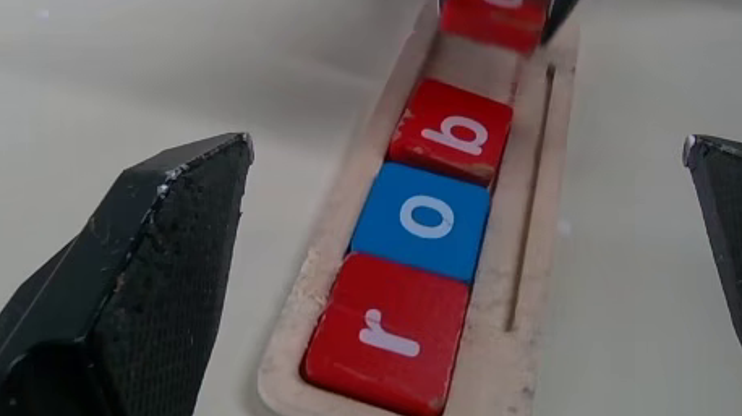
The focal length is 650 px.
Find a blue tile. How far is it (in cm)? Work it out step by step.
Location: (423, 220)
Edges: (365, 204), (481, 236)
Span in the image = sqrt((481 - 365)^2 + (236 - 204)^2) = 120 px
True span ≈ 3.1 cm
Distance from the camera = focal length * true span / span in the image = 650 * 3.1 / 120 = 16.8 cm
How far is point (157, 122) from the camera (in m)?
0.192
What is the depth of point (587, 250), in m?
0.180
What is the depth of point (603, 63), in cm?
24.3
